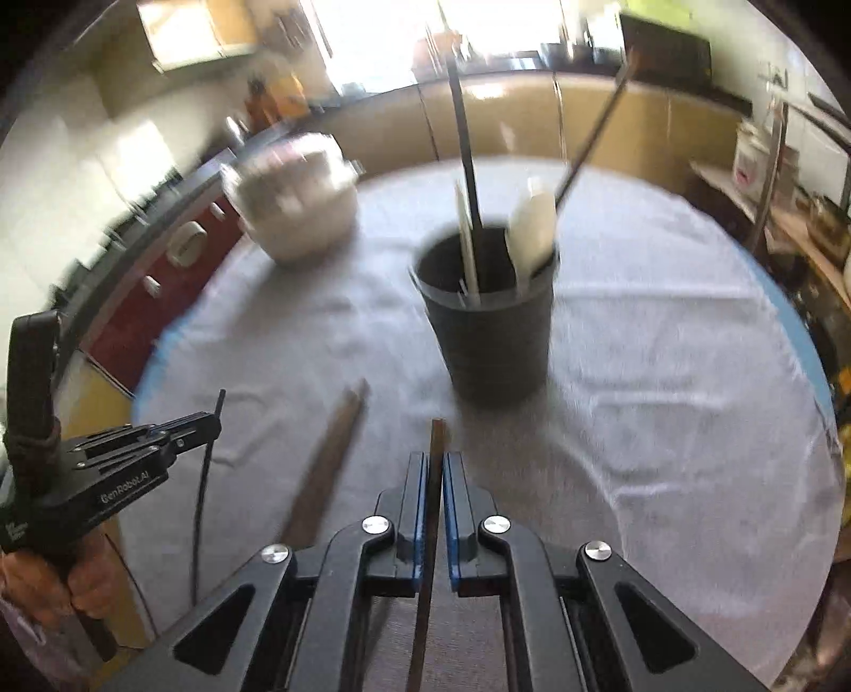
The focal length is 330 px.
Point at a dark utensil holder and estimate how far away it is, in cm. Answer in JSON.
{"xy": [494, 342], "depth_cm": 16.7}
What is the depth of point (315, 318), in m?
0.321
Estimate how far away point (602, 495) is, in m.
0.165
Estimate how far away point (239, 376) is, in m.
0.303
